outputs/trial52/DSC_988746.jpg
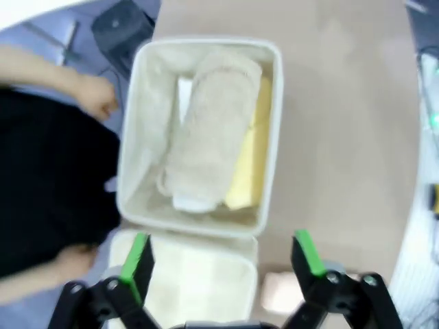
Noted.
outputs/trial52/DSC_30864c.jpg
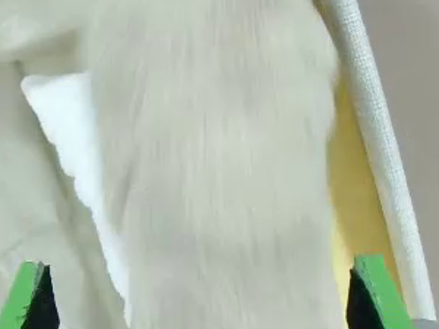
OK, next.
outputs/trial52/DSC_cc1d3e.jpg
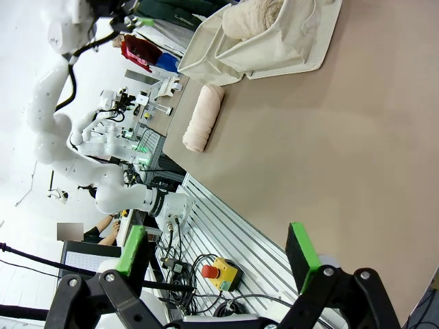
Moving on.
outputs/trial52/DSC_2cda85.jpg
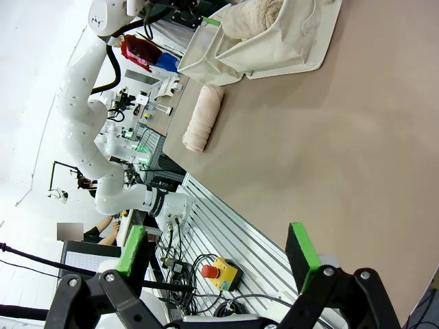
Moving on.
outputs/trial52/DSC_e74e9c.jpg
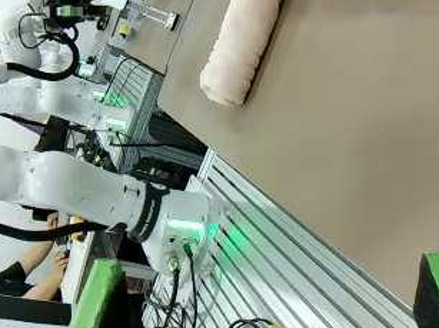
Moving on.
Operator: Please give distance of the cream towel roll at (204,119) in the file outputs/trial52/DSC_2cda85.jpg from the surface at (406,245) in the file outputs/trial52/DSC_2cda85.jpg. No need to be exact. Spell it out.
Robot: Twenty-five inches.
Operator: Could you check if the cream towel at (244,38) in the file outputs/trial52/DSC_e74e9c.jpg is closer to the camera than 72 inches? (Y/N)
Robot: Y.
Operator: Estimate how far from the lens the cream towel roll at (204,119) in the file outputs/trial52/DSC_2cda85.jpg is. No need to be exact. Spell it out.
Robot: Twenty-nine inches.
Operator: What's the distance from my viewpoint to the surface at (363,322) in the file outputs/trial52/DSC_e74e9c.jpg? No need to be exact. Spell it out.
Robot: Twenty-five inches.
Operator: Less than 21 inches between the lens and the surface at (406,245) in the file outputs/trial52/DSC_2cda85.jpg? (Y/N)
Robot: Y.
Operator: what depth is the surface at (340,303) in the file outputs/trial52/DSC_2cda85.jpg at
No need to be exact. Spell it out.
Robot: Four inches.
